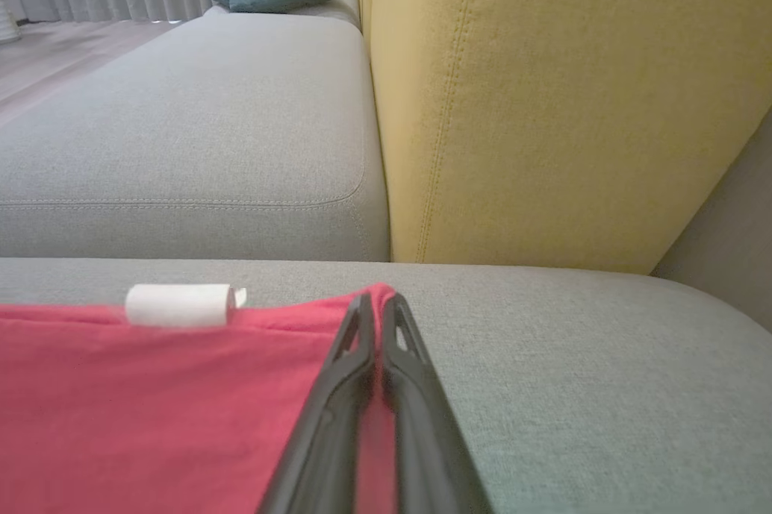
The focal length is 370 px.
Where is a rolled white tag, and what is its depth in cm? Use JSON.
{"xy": [178, 305], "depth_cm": 18.9}
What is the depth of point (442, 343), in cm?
22.2
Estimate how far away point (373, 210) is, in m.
0.452
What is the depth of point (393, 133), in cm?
43.4
